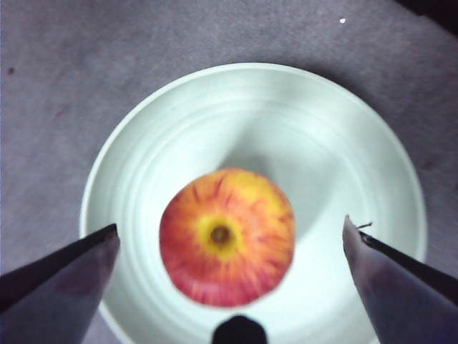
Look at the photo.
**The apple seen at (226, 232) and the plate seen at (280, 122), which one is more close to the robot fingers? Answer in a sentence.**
It's the apple.

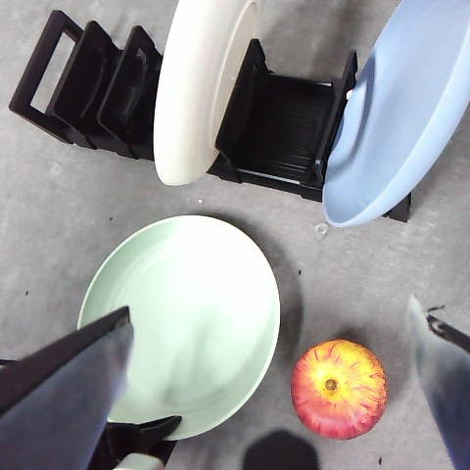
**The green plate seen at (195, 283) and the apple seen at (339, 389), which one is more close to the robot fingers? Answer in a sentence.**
It's the apple.

